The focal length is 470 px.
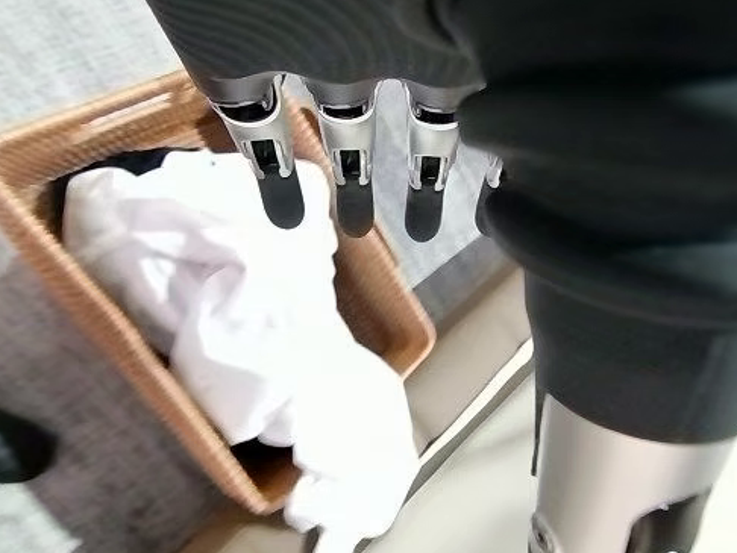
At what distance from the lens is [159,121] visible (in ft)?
1.738

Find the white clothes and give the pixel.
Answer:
(235,303)

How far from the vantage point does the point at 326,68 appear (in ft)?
0.271

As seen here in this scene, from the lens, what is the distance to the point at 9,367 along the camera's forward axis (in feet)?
1.777

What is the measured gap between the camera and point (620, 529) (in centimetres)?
7.1

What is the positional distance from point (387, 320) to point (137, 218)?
0.987 feet

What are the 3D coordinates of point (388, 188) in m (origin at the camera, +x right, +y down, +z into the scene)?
(0.039, -0.160, 0.913)

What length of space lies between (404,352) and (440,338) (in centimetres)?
7.2

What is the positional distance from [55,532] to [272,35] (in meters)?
0.642

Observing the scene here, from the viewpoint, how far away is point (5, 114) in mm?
612

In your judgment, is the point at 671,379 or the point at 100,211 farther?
the point at 100,211

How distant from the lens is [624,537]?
71mm

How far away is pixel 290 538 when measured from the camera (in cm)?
43.2

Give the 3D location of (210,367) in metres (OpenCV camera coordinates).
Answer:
(-0.142, 0.083, 0.431)

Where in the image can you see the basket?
(23, 165)

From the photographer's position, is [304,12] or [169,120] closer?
[304,12]

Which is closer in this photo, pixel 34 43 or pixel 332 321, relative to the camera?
pixel 332 321

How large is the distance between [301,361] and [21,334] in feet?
1.139

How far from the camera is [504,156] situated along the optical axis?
0.064 metres
